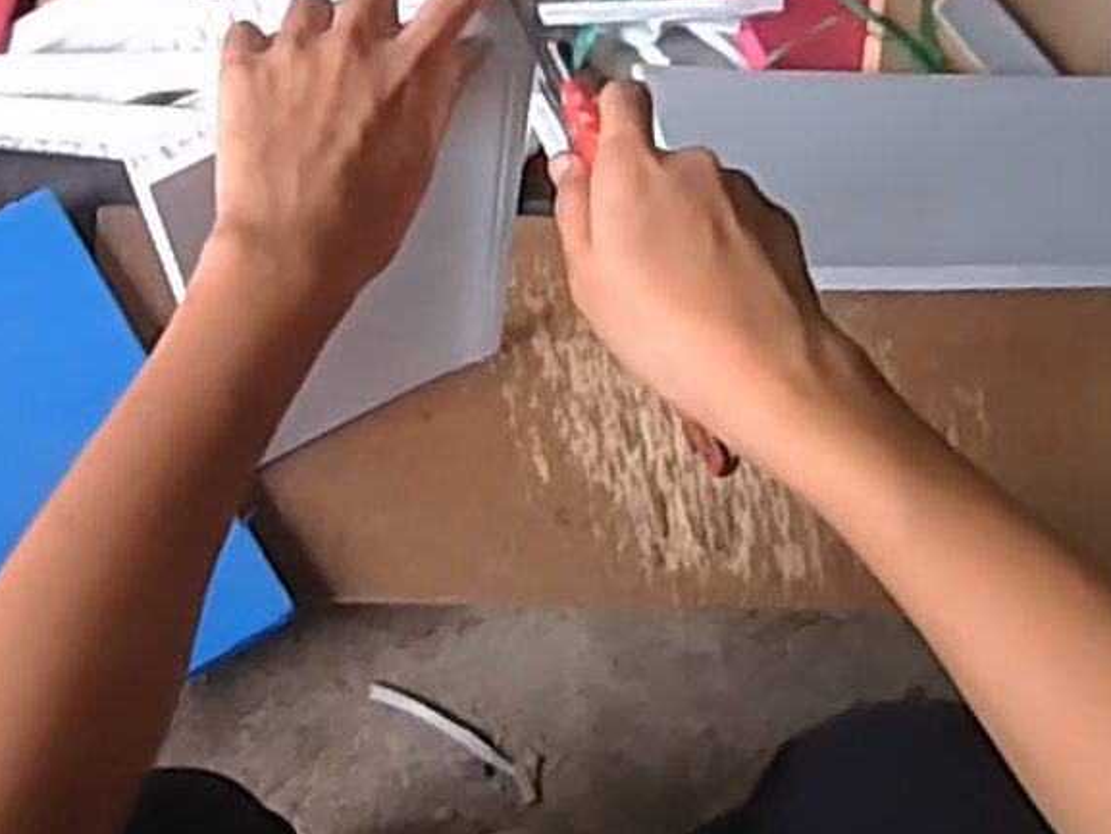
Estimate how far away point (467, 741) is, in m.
0.75
